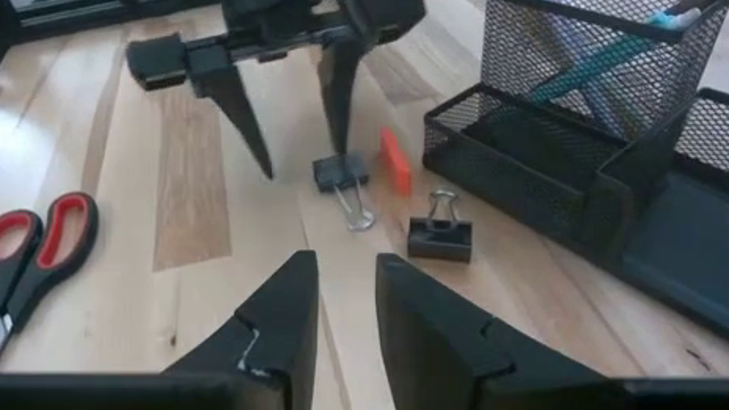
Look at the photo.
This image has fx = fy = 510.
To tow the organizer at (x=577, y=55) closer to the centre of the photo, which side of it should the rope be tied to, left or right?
Left.
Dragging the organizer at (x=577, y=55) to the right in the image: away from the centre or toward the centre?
Away from the centre.
